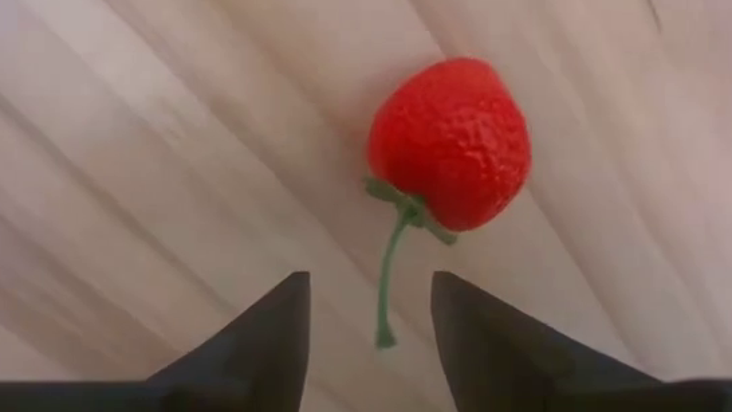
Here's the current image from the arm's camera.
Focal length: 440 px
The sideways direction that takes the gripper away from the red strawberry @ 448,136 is left.
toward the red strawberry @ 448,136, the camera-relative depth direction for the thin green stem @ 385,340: closer
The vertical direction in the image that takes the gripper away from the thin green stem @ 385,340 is up.
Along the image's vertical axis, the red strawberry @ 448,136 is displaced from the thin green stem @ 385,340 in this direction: up.
